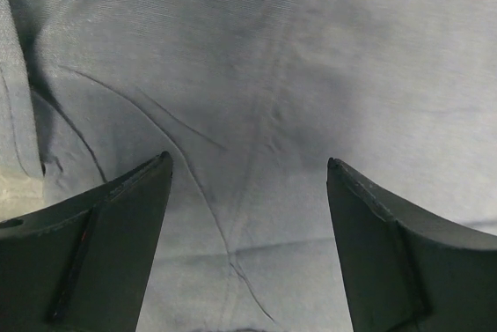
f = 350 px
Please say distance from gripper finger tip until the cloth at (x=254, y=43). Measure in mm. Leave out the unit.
51
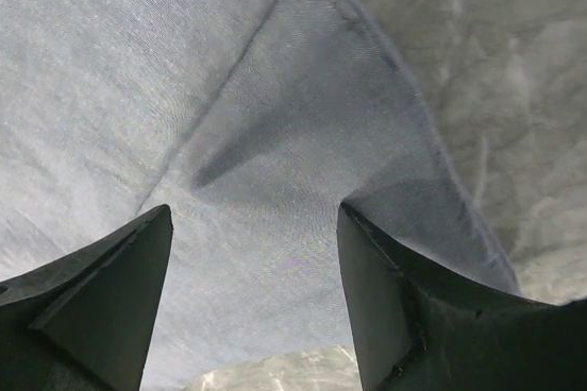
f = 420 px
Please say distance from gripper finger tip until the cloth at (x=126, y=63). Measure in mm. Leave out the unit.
69
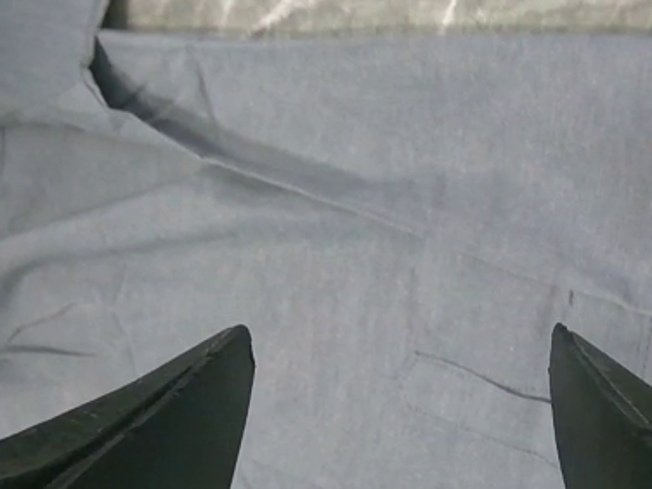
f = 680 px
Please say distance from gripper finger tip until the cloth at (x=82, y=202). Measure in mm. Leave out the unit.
285
